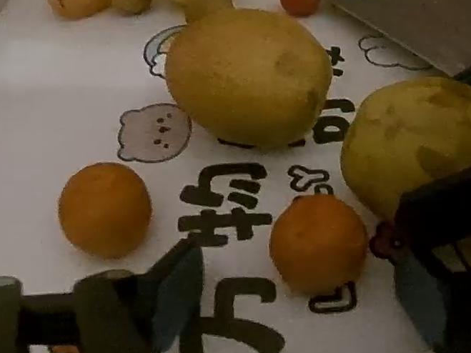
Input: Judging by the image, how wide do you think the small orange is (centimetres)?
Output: Something like 2.9cm.
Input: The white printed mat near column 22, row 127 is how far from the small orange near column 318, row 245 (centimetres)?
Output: About 15.5cm.
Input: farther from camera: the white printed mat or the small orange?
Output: Farther: the white printed mat
